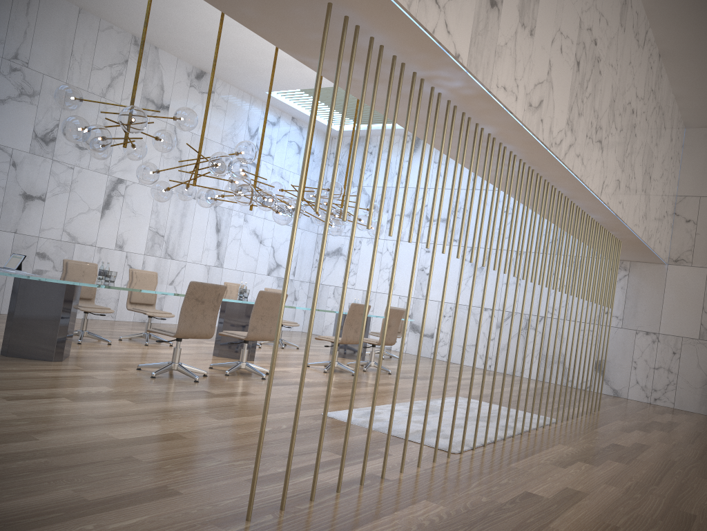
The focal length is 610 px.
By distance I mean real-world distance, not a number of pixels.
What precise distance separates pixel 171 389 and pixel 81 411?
1.28m

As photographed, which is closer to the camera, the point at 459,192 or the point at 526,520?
the point at 526,520

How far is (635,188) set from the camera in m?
7.95

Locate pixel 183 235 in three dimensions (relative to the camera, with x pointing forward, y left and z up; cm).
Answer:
(1202, 334, 59)

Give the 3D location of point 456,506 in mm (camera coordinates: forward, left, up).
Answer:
(3470, -581, -1364)

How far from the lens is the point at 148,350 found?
781cm

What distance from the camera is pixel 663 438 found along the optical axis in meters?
7.15

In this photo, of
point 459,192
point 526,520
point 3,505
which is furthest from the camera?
point 459,192

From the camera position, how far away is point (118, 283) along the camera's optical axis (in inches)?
265

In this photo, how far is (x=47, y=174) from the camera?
31.8ft

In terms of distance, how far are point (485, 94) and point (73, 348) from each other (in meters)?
5.51

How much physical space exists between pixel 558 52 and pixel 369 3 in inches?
98.9

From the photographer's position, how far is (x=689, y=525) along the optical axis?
12.5 feet

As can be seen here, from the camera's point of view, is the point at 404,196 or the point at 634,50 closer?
the point at 404,196

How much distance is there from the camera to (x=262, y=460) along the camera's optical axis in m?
3.79

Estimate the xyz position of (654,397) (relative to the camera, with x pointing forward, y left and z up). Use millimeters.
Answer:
(10826, -5329, -2326)

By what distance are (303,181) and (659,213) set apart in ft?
27.9

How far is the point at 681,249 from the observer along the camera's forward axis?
10.9m

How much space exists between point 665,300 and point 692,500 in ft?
23.9

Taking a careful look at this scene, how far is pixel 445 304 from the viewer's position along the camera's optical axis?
13293 millimetres

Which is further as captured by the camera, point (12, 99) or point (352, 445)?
point (12, 99)

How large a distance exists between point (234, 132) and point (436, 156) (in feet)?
14.8

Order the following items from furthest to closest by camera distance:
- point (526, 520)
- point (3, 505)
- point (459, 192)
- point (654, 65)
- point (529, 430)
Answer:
point (654, 65), point (529, 430), point (459, 192), point (526, 520), point (3, 505)
